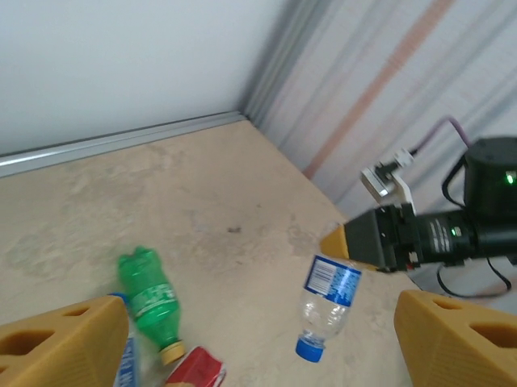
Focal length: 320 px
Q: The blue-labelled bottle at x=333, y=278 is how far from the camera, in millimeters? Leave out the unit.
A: 346
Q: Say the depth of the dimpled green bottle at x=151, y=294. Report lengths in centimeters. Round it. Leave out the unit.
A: 41
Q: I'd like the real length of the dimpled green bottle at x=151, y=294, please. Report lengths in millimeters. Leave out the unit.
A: 157
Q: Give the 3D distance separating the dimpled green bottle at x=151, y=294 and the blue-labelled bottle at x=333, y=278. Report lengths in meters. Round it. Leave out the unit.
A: 0.23
